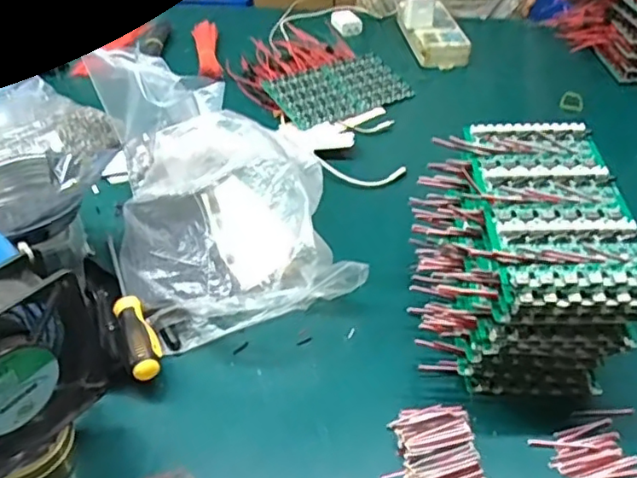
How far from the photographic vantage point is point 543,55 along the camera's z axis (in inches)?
44.79

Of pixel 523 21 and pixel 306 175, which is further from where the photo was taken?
pixel 523 21

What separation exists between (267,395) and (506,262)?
0.691 ft

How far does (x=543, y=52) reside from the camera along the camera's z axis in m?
1.135

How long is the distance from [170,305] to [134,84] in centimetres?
27.6

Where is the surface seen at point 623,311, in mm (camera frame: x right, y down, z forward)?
(210, 50, 412)

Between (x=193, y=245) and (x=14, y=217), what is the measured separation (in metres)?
0.152

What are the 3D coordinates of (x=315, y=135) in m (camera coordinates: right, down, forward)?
(-0.003, -0.128, 0.743)

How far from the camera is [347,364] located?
504mm

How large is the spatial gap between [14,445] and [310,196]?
318 mm

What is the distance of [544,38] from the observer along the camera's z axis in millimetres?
1131

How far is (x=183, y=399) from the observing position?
473 mm

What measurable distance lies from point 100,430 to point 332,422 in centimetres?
17.5

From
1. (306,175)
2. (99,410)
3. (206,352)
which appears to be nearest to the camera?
(99,410)

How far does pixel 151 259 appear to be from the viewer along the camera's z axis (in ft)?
1.828

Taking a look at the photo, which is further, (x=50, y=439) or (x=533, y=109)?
(x=533, y=109)

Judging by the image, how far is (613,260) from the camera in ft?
1.345

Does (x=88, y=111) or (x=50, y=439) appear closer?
(x=50, y=439)

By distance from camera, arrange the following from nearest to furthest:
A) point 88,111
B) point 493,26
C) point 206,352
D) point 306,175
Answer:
point 206,352 < point 306,175 < point 88,111 < point 493,26

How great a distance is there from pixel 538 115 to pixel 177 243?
773mm

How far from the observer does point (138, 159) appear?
2.183 ft

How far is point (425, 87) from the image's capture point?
0.864 m

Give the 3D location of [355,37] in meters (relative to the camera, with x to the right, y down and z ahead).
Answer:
(0.060, -0.333, 0.990)
